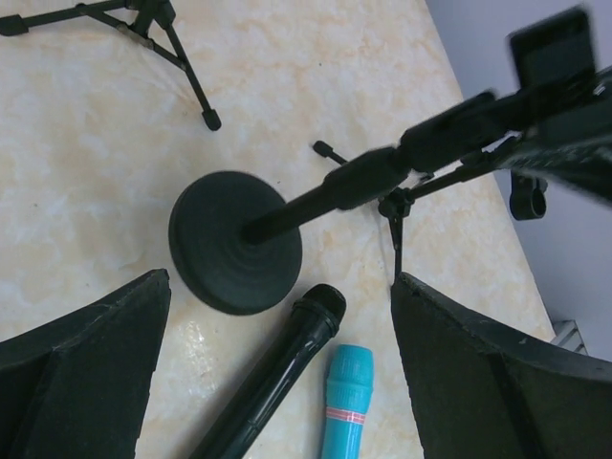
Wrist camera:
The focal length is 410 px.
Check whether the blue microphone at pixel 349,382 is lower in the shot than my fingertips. Yes
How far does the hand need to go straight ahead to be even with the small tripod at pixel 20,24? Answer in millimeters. ~258 millimeters
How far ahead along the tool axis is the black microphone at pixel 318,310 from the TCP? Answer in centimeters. ~11.0 centimeters
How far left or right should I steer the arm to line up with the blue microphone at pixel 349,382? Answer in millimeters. Right: 69 millimeters
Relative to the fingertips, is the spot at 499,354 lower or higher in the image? Lower
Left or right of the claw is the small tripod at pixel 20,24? Left
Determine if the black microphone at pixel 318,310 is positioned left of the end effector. No
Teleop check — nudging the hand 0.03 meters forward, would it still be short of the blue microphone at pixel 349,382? Yes
